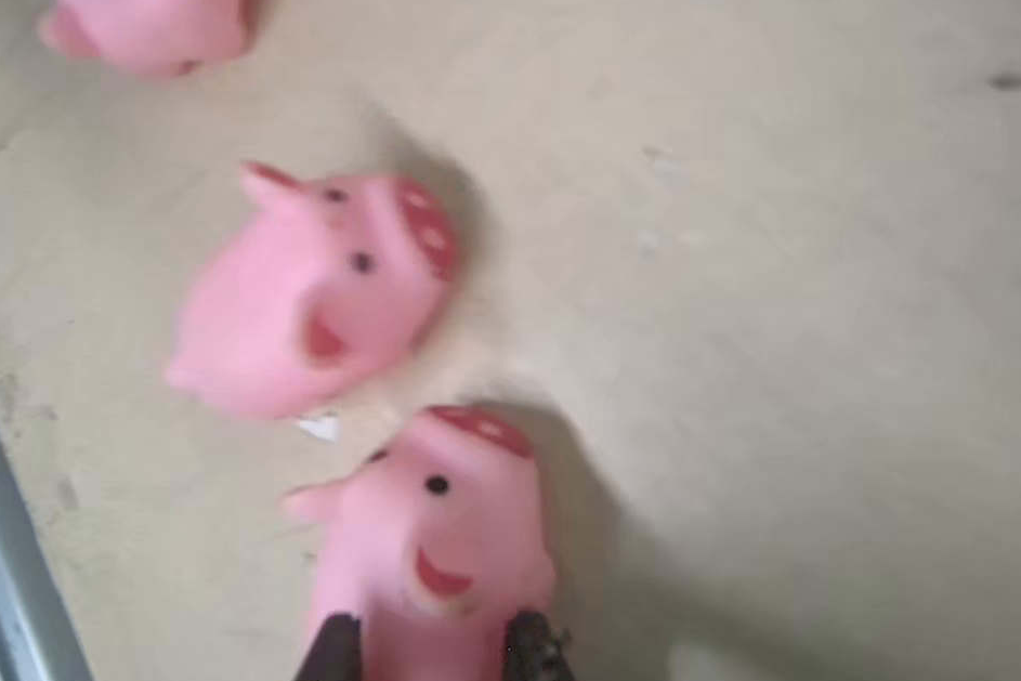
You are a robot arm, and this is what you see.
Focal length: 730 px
Can you estimate how wide the pink plastic pig located at [313, 302] actually is? Report lengths in m.
Answer: about 0.034 m
Range to the pink plastic pig located at [313, 302]? Report lengths in m.
Answer: about 0.103 m
